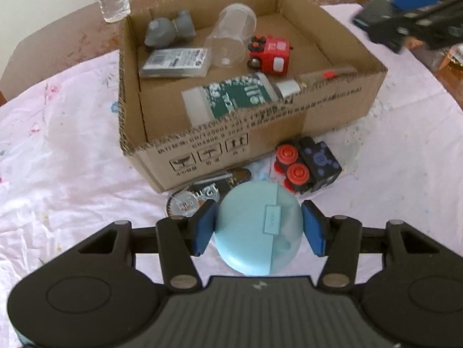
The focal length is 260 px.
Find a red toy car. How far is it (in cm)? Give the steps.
Location: (269, 54)
Opposite edges: (248, 51), (289, 58)
Size in the image = sqrt((289 - 248)**2 + (58 - 51)**2) = 42 px
True size ~ 4.7 cm
Distance = focal length * true size / size in the image = 260 * 4.7 / 42 = 29.1 cm
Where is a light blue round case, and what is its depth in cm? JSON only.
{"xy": [259, 220], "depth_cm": 13.5}
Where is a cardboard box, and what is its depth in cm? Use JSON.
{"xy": [171, 154], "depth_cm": 18.9}
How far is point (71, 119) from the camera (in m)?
0.28
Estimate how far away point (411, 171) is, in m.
0.26
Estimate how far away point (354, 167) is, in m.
0.26
